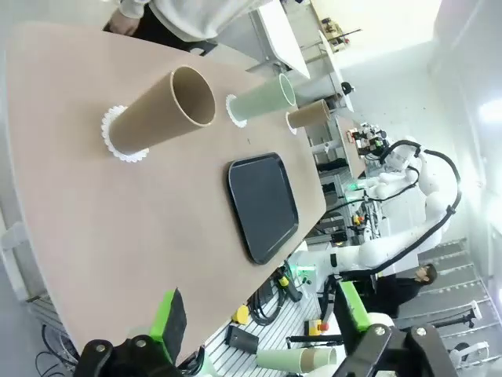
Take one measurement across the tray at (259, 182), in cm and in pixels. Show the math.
Real size ≈ 26.4 cm
Opposite edges: (250, 158), (278, 250)
Size in pixels = √((278 − 250)² + (250 − 158)²) = 96 px
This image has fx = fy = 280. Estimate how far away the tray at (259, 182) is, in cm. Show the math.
Distance = focal length × real size ÷ size in pixels = 280 × 26.4 ÷ 96 = 77.0 cm
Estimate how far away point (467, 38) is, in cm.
224.2
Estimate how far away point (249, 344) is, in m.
0.772
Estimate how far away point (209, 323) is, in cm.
49.4
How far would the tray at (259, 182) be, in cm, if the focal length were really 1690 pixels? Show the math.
Distance = focal length × real size ÷ size in pixels = 1690 × 26.4 ÷ 96 = 464.8 cm
